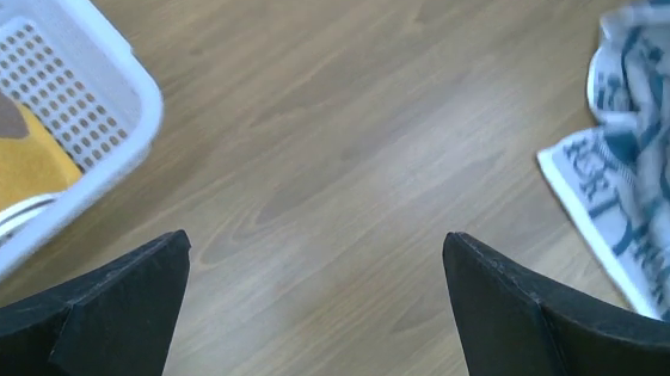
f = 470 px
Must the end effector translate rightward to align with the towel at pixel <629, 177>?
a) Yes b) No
a
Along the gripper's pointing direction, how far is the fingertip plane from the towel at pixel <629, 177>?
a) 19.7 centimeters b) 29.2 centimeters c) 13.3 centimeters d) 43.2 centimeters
a
